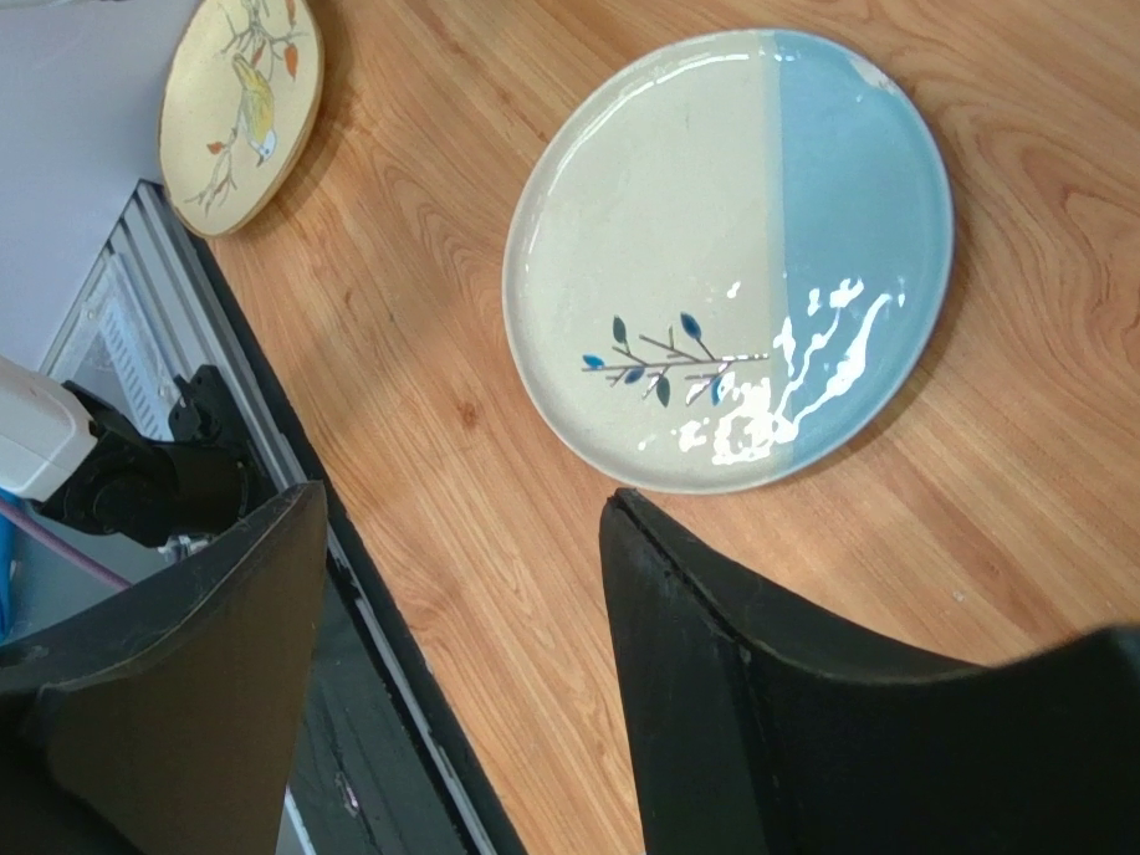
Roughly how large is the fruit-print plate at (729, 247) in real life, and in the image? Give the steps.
Real size ≈ 20.4 cm
Opposite edges: (728, 32), (728, 490)
Size in pixels = 490 - 32 = 458 px
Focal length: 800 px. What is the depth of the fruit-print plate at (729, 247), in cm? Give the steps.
Distance = focal length · real size / size in pixels = 800 · 20.4 / 458 = 35.6 cm
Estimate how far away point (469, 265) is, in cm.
46.4
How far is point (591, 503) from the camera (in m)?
0.40
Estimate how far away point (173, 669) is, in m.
0.07
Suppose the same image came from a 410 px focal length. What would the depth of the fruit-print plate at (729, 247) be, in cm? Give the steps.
Distance = focal length · real size / size in pixels = 410 · 20.4 / 458 = 18.3 cm
